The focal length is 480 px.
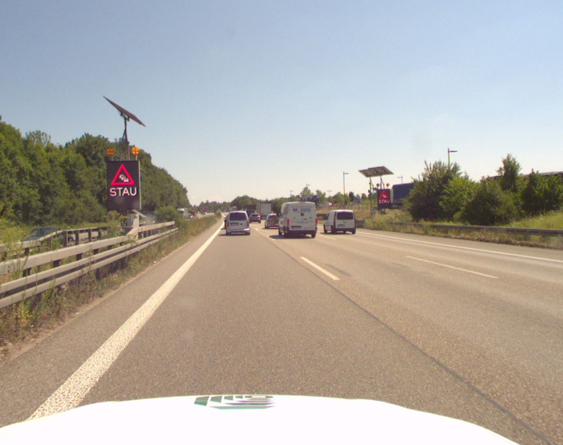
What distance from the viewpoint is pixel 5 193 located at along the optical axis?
5248cm

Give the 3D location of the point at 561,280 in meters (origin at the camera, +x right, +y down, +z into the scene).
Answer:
(6.28, 1.28, 11.84)

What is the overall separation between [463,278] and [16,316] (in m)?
9.68

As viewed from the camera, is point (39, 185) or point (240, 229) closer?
point (240, 229)

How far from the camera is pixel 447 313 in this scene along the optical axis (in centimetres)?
785

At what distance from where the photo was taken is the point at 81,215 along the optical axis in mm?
75149

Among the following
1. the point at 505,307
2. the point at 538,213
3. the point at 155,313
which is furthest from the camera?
the point at 538,213

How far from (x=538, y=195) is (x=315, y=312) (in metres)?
30.0

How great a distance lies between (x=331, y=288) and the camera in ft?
33.9

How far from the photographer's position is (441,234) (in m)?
32.1

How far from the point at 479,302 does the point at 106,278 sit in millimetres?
8002

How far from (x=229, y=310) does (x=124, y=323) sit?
1776 mm

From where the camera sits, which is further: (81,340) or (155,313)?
(155,313)

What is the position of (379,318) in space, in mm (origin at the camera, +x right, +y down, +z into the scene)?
(1400, 1387, 7356)

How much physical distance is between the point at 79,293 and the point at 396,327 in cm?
534

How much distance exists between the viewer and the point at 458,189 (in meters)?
41.7

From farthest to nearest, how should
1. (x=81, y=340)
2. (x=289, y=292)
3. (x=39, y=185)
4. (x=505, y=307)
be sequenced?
(x=39, y=185) > (x=289, y=292) > (x=505, y=307) > (x=81, y=340)

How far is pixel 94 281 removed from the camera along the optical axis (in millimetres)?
9883

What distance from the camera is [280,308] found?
26.2 ft

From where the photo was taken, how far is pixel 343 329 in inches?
263

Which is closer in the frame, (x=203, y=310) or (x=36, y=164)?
(x=203, y=310)

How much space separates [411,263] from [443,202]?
2973 centimetres

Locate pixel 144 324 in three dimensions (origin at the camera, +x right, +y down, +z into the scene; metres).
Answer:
(-2.02, 1.46, 6.88)
